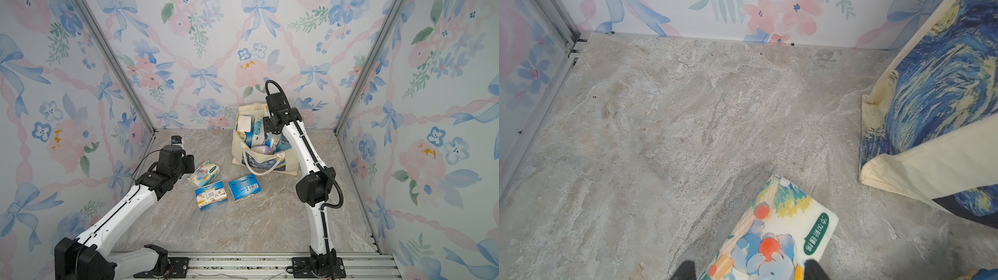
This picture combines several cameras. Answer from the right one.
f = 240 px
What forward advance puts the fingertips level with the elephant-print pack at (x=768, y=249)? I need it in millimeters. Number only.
104

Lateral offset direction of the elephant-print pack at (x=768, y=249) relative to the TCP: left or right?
right

